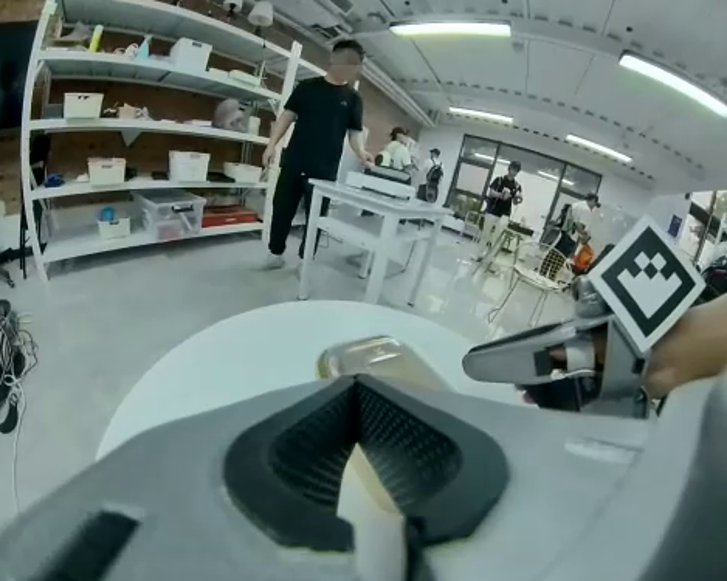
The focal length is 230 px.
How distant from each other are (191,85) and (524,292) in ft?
14.532

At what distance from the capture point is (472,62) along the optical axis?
227.5 centimetres

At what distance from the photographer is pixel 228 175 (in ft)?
5.741

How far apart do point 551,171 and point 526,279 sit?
187.17 inches

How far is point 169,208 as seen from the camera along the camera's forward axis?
1290mm

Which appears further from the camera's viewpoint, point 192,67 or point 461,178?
point 461,178

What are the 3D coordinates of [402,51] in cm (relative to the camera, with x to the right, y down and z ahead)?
(65.0, -353.0, 245.3)

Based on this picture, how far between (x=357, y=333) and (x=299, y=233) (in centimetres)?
260.9

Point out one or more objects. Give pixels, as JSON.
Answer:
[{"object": "container", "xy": [365, 358]}]

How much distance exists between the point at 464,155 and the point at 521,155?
1381 mm

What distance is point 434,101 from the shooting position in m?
4.129

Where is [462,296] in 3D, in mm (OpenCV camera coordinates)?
(991, 74, 2274)

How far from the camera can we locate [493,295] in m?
2.545

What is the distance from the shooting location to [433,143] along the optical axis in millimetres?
5124

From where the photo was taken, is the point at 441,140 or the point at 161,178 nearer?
the point at 161,178

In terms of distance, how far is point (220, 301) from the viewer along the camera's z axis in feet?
4.261

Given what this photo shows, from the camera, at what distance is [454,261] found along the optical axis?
3.361 m

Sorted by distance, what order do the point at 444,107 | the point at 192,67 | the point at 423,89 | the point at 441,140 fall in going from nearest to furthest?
the point at 192,67, the point at 423,89, the point at 444,107, the point at 441,140
